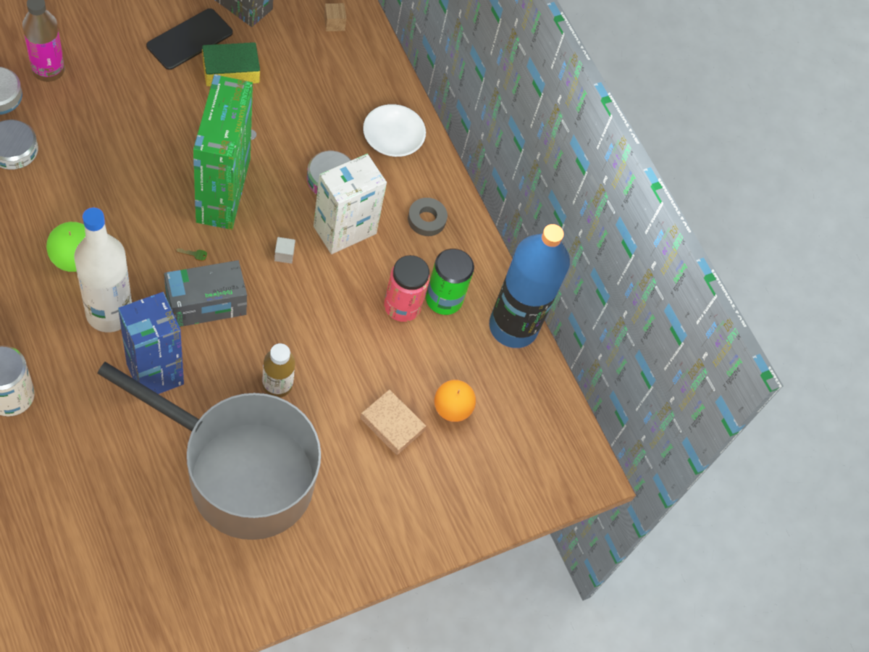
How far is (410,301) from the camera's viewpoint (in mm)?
2185

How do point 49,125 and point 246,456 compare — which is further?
point 49,125

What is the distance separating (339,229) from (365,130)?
254mm

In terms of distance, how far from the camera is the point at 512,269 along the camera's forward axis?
2.093 metres

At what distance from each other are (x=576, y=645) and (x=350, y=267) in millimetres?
1049

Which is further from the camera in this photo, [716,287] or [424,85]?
[424,85]

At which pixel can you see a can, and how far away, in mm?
[449, 281], 2166 mm

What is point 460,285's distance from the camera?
2.179 m

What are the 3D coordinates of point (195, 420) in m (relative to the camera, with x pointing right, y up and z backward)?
(-0.361, -0.143, -1.999)

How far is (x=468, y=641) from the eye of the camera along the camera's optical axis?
9.171 feet

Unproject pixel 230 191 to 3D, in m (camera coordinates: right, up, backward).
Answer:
(-0.336, 0.221, -2.180)

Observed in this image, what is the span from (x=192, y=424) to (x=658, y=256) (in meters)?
0.762

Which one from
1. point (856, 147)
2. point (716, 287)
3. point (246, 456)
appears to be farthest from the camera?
point (856, 147)

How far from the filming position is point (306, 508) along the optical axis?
81.58 inches

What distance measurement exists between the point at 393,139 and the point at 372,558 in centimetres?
78.8

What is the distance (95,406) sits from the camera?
83.01 inches

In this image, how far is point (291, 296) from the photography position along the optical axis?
7.370ft

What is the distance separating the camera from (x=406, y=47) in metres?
2.800
